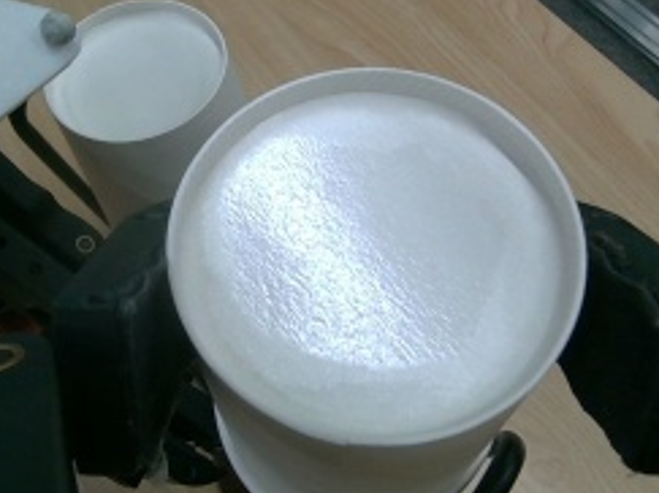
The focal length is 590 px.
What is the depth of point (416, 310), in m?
0.076
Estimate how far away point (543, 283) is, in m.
0.077
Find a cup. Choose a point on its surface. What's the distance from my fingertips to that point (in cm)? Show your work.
Where the fingertips would meet: at (365, 242), depth ≈ 11.2 cm
Cup: at (145, 93), depth ≈ 17.0 cm
Forward = object depth − fingertip depth = 17.0 − 11.2 = 5.8 cm
Right of the fingertips ≈ -5.9 cm
Down from the fingertips ≈ -4.0 cm
Distance = √(forward² + right² + down²) = √(5.8² + (-5.9)² + (-4.0)²) = 9.2 cm
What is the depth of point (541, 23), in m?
0.368
